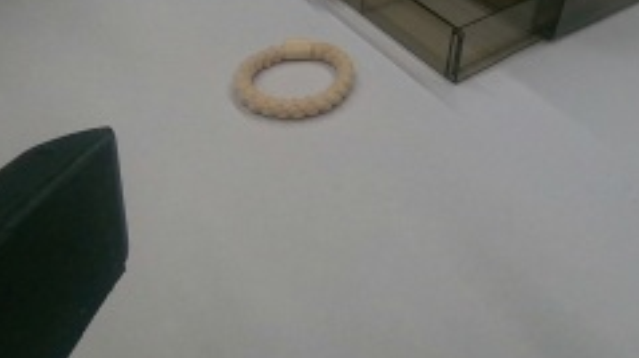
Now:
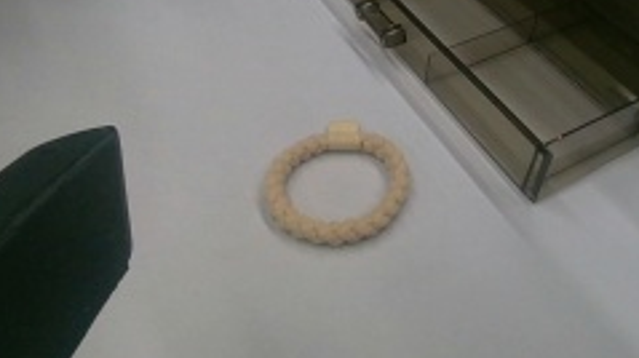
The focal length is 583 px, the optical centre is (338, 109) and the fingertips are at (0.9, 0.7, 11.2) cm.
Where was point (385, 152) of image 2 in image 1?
[332, 55]
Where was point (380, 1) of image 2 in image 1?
out of view
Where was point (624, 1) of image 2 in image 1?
out of view
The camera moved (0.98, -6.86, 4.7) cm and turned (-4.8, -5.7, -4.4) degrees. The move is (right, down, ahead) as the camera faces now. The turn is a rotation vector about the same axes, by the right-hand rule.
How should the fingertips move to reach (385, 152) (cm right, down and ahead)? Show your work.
Match in image 1: (332, 55)
Lens distortion: small
Without the rotation = (332, 55) rotated by (4.8, 5.7, 4.4) degrees = (397, 7)
Disparity in y = 7 − 152 = -145 px
Pixels from centre = 7 − 109 = -102 px
Depth = (focal length × move down − pixels from centre × move ahead) / disparity = (583 × (-6.86) − (-102) × 4.7) / (-145) = (-3999.38 − (-479.4)) / (-145) = -3519.98 / (-145) = 24.3 cm
Right of the camera = (x − centre x) × depth / focal length = (385 − 338) × 24.3 / 583 = 2.0 cm
Down from the camera = (y − centre y) × depth / focal length = (152 − 109) × 24.3 / 583 = 1.8 cm
Offset = (right, down, depth) − fingertips = (2.0, 1.8, 24.3) − (0.9, 0.7, 11.2) = (1.1, 1.1, 13.1) cm
Would closing now pinch that exact spot? no
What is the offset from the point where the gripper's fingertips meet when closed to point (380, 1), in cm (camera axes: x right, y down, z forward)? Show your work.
Match in image 1: out of view, so can't triangulate
Estimated depth ≈ 29.2 cm
Right of the camera = (x − centre x) × depth / focal length = (380 − 338) × 29.2 / 583 = 2.1 cm
Down from the camera = (y − centre y) × depth / focal length = (1 − 109) × 29.2 / 583 = -5.4 cm
Offset = (right, down, depth) − fingertips = (2.1, -5.4, 29.2) − (0.9, 0.7, 11.2) = (1.2, -6.1, 18.0) cm
Would closing now pinch that exact spot? no
